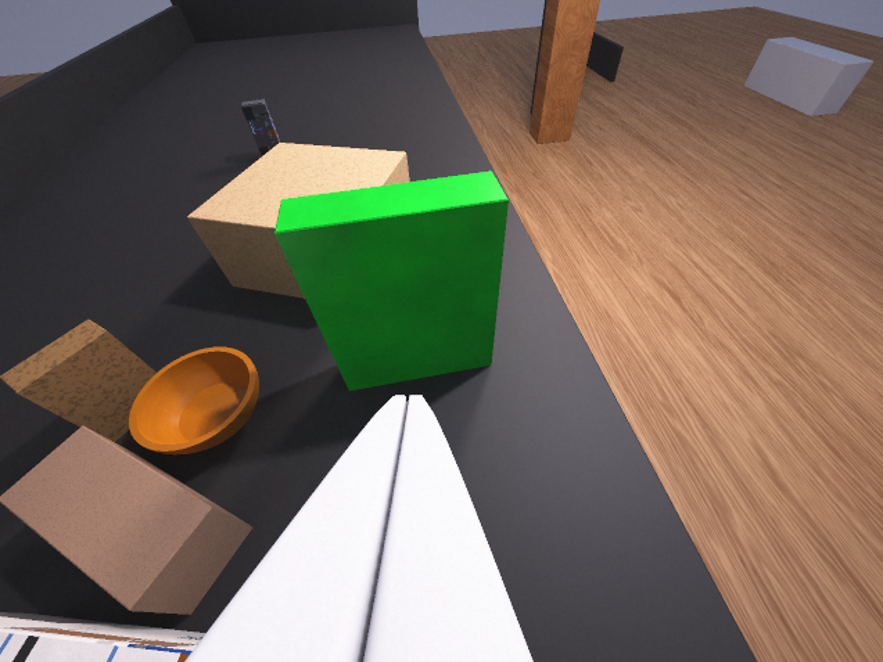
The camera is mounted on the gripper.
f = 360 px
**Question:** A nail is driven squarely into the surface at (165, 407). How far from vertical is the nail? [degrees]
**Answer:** 58 degrees

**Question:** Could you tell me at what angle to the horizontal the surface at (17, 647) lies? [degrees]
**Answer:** 0 degrees

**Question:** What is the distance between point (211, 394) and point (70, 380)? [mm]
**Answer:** 91 millimetres

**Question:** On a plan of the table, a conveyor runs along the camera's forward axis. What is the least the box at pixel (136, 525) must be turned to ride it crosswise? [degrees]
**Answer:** 25 degrees

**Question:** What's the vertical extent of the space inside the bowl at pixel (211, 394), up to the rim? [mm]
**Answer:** 30 millimetres

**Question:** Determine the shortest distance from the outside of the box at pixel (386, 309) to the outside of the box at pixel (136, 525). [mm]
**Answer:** 123 millimetres

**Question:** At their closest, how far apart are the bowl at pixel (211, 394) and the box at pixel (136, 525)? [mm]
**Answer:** 7 millimetres

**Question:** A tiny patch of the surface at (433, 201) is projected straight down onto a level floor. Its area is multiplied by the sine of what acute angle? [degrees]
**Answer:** 89 degrees

